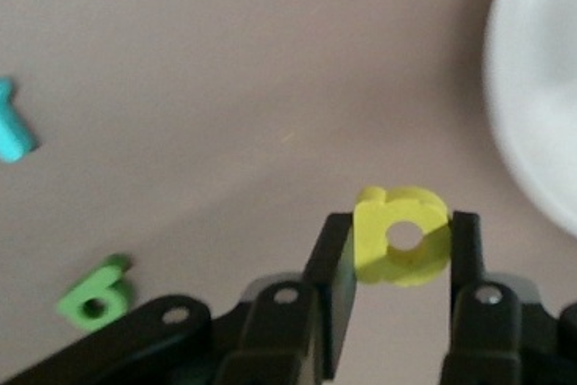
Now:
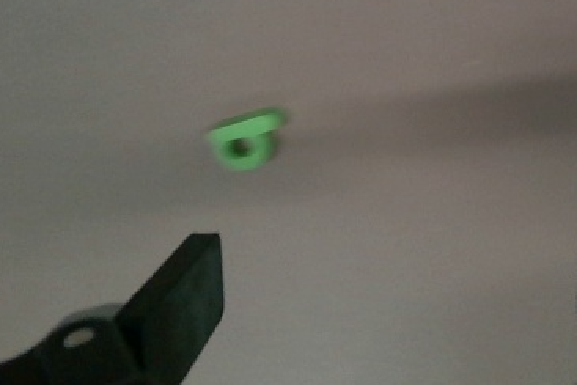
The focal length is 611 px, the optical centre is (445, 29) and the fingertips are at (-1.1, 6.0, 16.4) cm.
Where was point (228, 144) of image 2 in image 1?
[81, 307]
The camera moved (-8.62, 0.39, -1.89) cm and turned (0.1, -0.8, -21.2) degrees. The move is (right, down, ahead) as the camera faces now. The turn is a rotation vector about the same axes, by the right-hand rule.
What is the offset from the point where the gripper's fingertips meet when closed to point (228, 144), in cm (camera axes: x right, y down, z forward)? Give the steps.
In image 1: (81, 307)
Lens distortion: small
With the camera's turn undone = (81, 307) rotated by (-0.1, 0.8, 21.2) degrees = (17, 158)
Shift in x = 17 − 228 = -211 px
Pixels from centre = 17 − 445 = -428 px
Depth = (focal length × move right − pixels from centre × move ahead) ÷ shift = (611 × (-8.62) − (-428) × (-1.89)) ÷ (-211) = (-5266.82 − 808.92) ÷ (-211) = -6075.74 ÷ (-211) = 28.8 cm
Right of the camera = (x − centre x) × depth ÷ focal length = (228 − 445) × 28.8 ÷ 611 = -10.2 cm
Down from the camera = (y − centre y) × depth ÷ focal length = (144 − 29) × 28.8 ÷ 611 = 5.4 cm
Offset = (right, down, depth) − fingertips = (-10.2, 5.4, 28.8) − (-1.1, 6.0, 16.4) = (-9.1, -0.6, 12.4) cm
Would closing now pinch that exact spot? no
